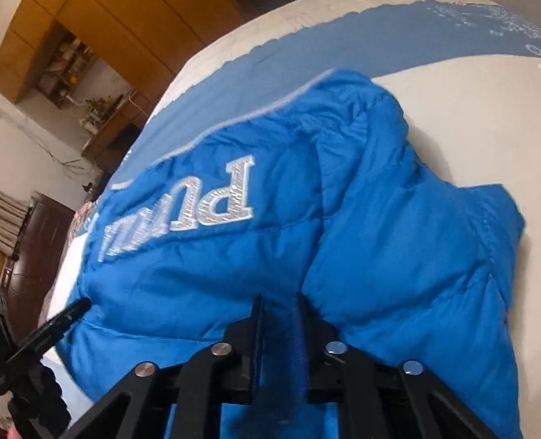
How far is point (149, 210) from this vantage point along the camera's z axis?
0.212 meters

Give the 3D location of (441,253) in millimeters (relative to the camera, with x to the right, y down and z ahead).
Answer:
(71, 13, 87)

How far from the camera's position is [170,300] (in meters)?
0.146

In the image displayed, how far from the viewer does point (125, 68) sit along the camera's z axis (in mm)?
1515

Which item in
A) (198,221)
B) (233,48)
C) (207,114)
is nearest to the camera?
(198,221)

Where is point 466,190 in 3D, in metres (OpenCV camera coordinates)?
(0.114, -0.019, 0.113)

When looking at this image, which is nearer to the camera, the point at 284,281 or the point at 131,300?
the point at 284,281

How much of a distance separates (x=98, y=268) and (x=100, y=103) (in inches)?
117.89

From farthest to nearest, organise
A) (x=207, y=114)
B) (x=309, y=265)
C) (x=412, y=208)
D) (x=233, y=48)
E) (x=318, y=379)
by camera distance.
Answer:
(x=233, y=48), (x=207, y=114), (x=309, y=265), (x=412, y=208), (x=318, y=379)

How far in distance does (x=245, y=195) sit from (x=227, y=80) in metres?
0.368

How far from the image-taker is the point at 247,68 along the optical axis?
40.0 centimetres

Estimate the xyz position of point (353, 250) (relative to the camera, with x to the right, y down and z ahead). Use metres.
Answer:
(0.038, 0.014, 0.110)

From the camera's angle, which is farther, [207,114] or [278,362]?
[207,114]

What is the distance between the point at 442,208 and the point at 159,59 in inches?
83.95

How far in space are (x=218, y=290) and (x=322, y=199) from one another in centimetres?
7.6

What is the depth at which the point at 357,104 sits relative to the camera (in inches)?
5.76

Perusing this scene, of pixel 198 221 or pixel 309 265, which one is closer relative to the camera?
pixel 309 265

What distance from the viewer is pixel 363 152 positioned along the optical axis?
0.428 feet

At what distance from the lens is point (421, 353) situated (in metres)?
0.079

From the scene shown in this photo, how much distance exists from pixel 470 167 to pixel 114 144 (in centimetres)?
274.3

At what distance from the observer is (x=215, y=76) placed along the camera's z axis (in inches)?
18.60

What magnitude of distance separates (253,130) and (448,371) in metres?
0.195

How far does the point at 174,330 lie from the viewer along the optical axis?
0.460 feet
